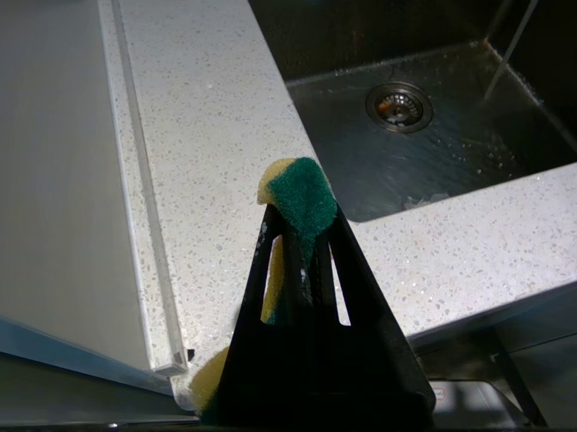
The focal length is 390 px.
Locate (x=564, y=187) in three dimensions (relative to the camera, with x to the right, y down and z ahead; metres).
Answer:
(0.259, -0.027, 0.377)

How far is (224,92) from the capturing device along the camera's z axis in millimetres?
418

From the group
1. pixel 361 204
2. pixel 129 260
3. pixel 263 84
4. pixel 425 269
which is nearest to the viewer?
pixel 129 260

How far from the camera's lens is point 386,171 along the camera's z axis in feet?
2.164

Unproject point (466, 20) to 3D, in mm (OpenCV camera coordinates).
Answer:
(332, -366, 745)

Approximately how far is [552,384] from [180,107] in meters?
1.053

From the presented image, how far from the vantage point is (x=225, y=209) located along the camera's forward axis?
354 mm

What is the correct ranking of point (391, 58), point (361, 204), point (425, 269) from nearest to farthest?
1. point (425, 269)
2. point (361, 204)
3. point (391, 58)

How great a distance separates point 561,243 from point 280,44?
0.499m

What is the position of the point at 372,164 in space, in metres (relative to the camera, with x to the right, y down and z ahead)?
(0.141, -0.087, 0.665)

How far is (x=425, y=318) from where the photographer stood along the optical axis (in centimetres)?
31.5

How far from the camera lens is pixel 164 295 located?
28.4 cm

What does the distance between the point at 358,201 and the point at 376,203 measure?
0.094ft

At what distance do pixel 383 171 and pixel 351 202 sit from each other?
8.5 centimetres

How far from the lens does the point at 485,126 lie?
708 millimetres

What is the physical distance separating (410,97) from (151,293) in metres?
0.631

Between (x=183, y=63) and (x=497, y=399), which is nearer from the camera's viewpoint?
(x=183, y=63)

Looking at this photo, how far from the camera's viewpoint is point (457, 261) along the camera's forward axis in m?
0.338

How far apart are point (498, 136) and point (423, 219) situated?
44.4 cm

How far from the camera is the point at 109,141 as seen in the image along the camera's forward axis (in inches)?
11.91

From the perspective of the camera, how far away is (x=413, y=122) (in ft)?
2.328

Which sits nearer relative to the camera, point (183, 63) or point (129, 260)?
point (129, 260)

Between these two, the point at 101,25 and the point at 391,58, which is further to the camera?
the point at 391,58
